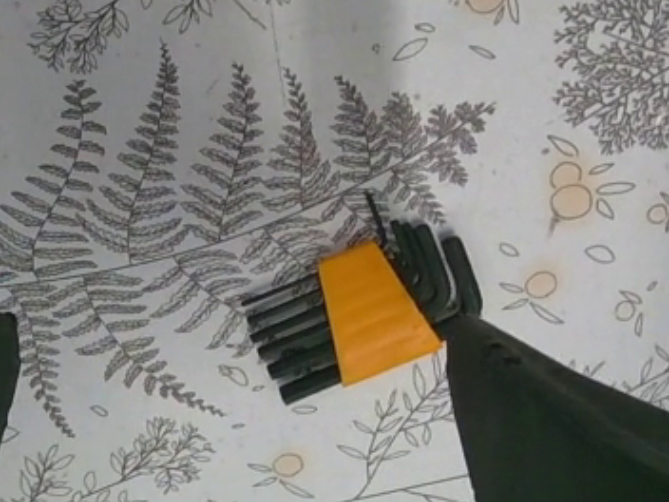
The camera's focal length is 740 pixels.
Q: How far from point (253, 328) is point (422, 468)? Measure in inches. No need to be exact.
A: Approx. 3 in
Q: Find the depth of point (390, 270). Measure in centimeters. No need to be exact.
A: Approx. 20 cm
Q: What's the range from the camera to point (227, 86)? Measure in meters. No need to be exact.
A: Approx. 0.18 m
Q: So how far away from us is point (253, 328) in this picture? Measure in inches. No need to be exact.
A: Approx. 8 in
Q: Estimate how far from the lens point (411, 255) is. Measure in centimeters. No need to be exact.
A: Approx. 20 cm
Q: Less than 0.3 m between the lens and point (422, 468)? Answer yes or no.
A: Yes
